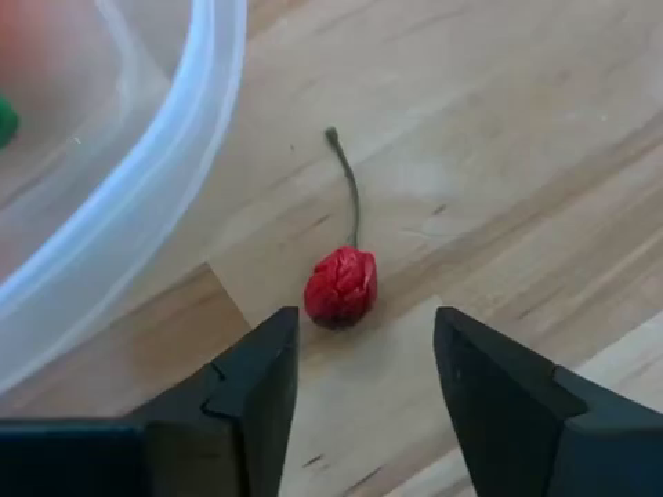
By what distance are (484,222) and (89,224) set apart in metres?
0.11

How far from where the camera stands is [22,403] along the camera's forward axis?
126mm

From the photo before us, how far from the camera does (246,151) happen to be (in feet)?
0.42

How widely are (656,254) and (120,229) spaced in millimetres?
162

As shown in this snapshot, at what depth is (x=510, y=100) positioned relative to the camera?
0.13 m

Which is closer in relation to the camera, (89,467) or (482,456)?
(89,467)

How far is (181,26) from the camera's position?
121mm

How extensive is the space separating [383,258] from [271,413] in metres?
0.07

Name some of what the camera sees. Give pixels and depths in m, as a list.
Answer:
- small red cherry (341,287): 0.117 m

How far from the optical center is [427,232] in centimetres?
13.3

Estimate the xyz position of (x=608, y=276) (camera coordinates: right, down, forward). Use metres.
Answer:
(0.087, 0.009, 0.139)

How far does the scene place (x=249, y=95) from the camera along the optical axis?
12.6cm

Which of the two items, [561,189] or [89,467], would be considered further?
[561,189]

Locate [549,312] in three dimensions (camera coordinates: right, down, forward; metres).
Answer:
(0.068, 0.020, 0.138)

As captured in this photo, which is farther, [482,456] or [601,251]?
[601,251]

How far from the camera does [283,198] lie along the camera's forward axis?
0.13 metres

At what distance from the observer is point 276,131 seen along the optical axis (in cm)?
12.8

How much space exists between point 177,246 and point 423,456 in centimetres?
9.8
